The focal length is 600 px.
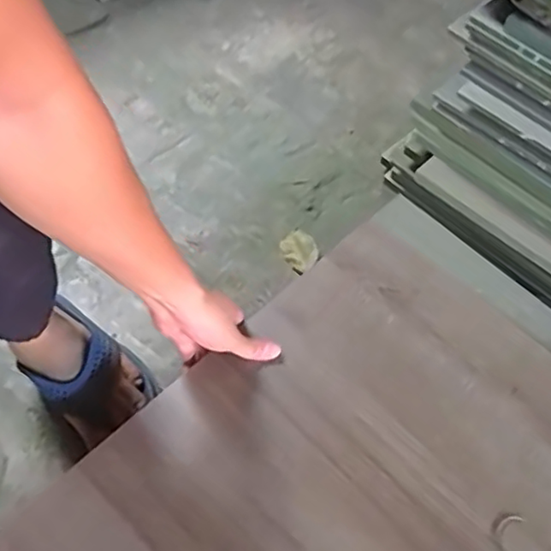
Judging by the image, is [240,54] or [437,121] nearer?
[437,121]

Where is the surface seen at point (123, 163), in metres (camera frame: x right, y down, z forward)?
(-0.102, -0.075, 0.425)

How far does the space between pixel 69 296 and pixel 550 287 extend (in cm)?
68.0

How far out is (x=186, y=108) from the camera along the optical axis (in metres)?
1.12

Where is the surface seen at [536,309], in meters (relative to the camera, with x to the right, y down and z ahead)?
(0.323, 0.042, 0.717)

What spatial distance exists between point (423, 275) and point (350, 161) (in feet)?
1.17

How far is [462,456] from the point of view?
61.7 cm

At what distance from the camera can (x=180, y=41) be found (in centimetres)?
124.3

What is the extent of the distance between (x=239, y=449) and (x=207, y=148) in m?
0.60

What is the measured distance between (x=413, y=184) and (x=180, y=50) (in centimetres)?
58.6

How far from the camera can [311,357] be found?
68.3 cm

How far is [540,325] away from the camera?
0.70 m

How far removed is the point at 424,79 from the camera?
3.628 feet

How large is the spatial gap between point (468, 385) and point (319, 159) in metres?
0.50

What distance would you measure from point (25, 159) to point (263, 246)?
0.57 m

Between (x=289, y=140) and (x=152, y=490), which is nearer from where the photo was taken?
(x=152, y=490)

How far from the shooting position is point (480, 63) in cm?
73.3

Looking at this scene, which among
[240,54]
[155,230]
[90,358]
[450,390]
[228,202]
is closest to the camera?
[155,230]

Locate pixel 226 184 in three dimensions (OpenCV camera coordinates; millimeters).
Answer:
(-79, -149, 1017)

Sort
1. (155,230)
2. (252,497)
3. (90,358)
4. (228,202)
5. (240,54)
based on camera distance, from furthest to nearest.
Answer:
(240,54) > (228,202) > (90,358) > (252,497) > (155,230)

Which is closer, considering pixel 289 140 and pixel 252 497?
pixel 252 497

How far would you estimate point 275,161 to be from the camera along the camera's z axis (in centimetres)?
103.1

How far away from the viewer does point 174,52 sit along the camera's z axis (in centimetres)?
122.1
